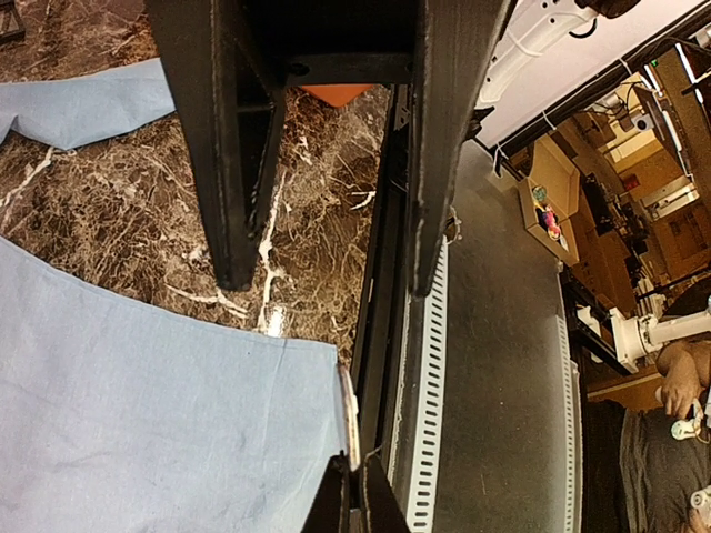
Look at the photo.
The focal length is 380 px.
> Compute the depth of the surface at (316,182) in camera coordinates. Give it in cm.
approximately 41.8 centimeters
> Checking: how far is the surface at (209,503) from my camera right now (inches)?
approximately 8.7 inches
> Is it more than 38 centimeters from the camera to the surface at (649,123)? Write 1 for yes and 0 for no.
1
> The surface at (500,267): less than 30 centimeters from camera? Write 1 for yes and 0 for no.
0
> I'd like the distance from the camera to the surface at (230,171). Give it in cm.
approximately 7.9 centimeters
